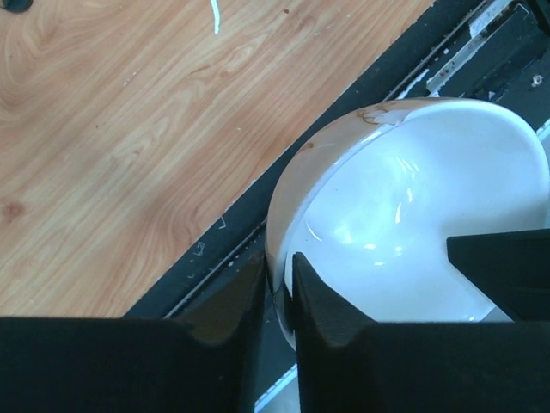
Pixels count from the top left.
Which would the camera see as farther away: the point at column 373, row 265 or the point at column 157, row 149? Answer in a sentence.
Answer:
For the point at column 373, row 265 versus the point at column 157, row 149, the deeper object is the point at column 157, row 149.
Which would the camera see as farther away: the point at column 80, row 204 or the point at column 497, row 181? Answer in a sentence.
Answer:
For the point at column 80, row 204 versus the point at column 497, row 181, the deeper object is the point at column 80, row 204.
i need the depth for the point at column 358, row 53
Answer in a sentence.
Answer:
The point at column 358, row 53 appears at a camera distance of 28.7 cm.
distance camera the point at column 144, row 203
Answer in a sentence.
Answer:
The point at column 144, row 203 appears at a camera distance of 28.9 cm.
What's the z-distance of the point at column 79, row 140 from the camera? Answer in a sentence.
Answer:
The camera depth at the point at column 79, row 140 is 26.9 cm.
